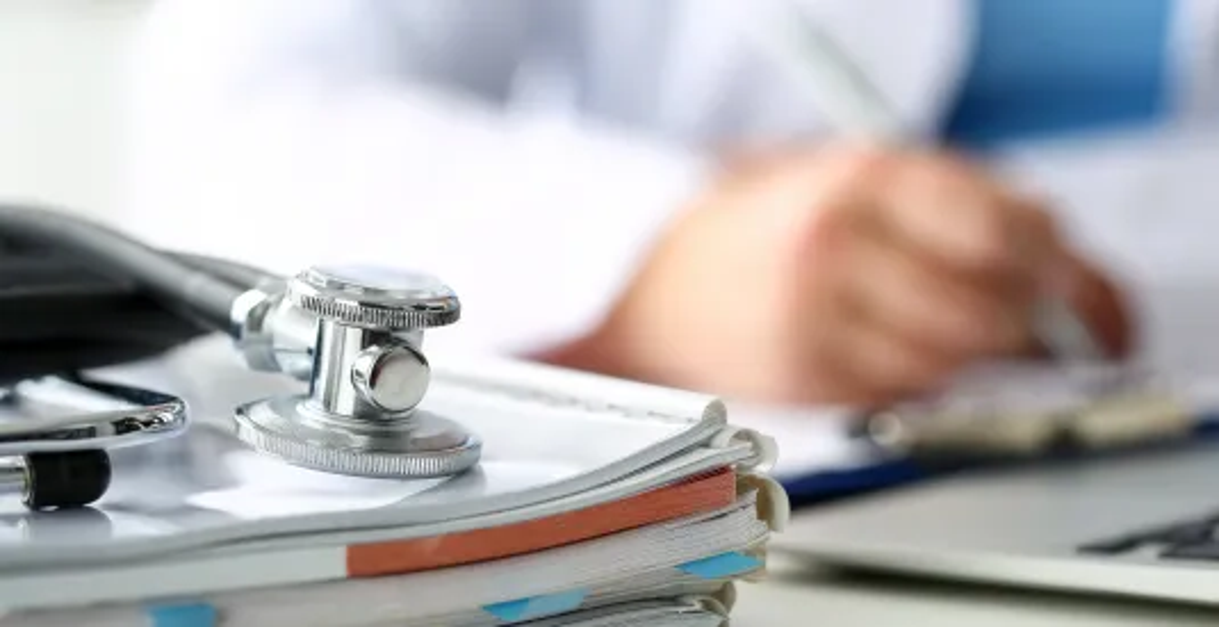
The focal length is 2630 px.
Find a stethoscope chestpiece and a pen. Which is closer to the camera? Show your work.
Stethoscope chestpiece: at (365, 379), depth ≈ 41.8 cm
Pen: at (887, 124), depth ≈ 75.8 cm
Comparison: 41.8 < 75.8
Answer: stethoscope chestpiece
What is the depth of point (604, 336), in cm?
67.2
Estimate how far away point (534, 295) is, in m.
0.692
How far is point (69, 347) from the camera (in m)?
0.448
